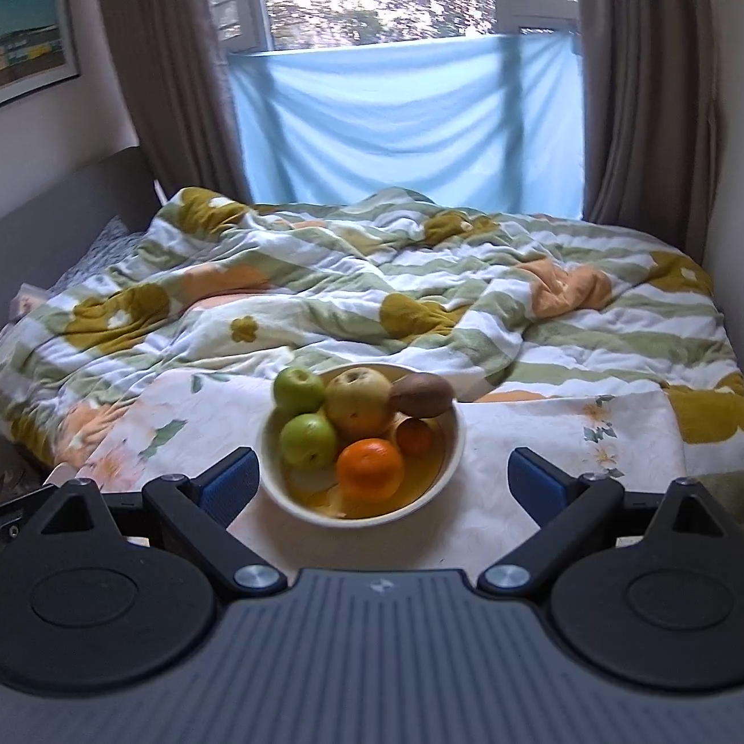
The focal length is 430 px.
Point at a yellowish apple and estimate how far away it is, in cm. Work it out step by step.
Position in the image: (358, 400)
Edges: (323, 406), (388, 401)
Size in the image = sqrt((388 - 323)^2 + (406 - 401)^2) = 65 px
True size ≈ 5.8 cm
Depth = focal length * true size / size in the image = 430 * 5.8 / 65 = 38.4 cm
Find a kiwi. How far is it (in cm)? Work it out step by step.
Position in the image: (422, 395)
Edges: (388, 395), (454, 395)
Size in the image = 454 - 388 = 66 px
True size ≈ 5.8 cm
Depth = focal length * true size / size in the image = 430 * 5.8 / 66 = 37.8 cm
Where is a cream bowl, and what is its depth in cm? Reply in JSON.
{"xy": [451, 452], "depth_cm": 35.5}
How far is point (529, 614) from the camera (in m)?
0.048
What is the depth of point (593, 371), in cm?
66.0
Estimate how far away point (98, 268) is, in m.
1.123
